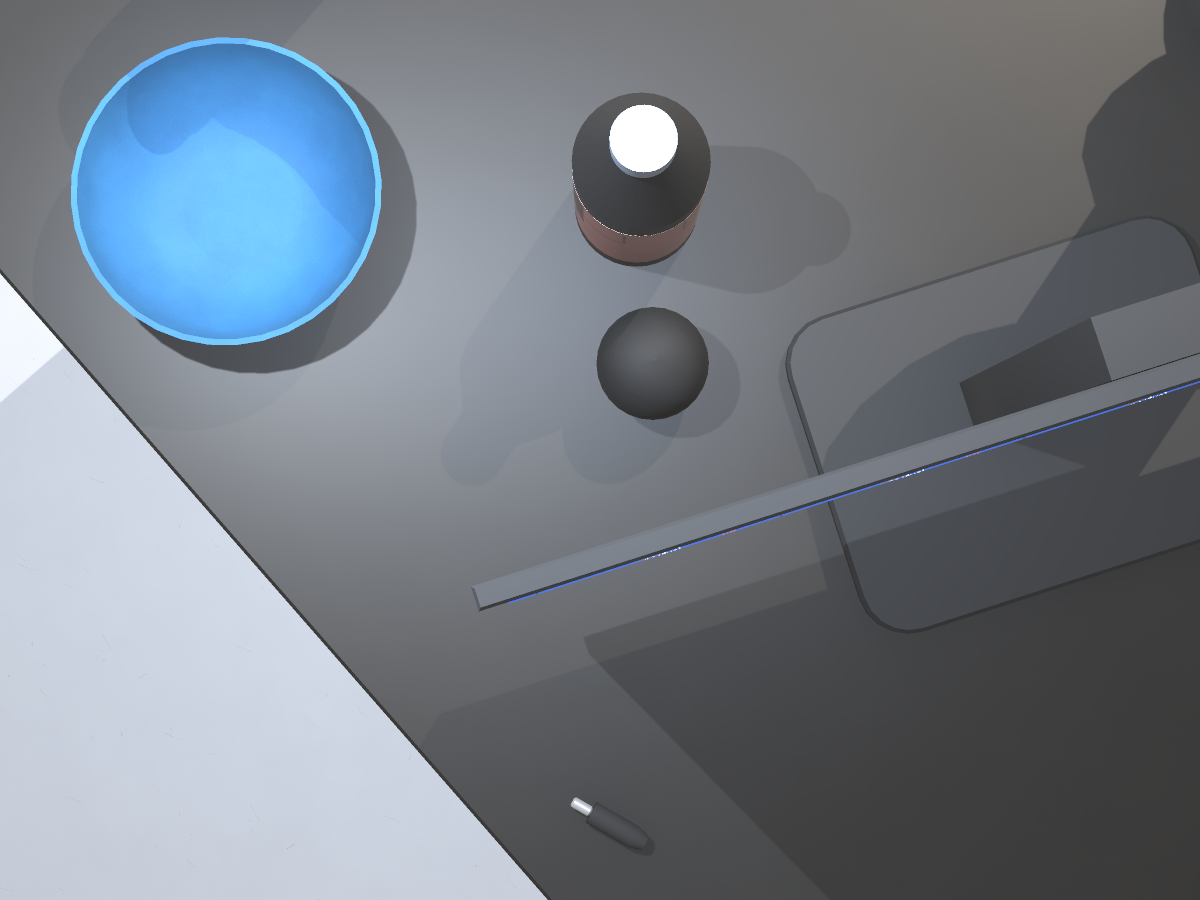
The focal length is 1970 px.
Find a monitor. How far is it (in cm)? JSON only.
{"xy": [1004, 494], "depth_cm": 100.6}
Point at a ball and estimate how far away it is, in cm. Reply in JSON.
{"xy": [652, 363], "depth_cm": 96.3}
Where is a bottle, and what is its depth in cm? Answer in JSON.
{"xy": [639, 178], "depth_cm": 88.1}
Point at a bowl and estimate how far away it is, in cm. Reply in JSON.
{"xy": [226, 191], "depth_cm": 102.1}
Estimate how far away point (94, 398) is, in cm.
167.4
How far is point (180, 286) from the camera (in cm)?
100.9
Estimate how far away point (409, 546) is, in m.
1.015
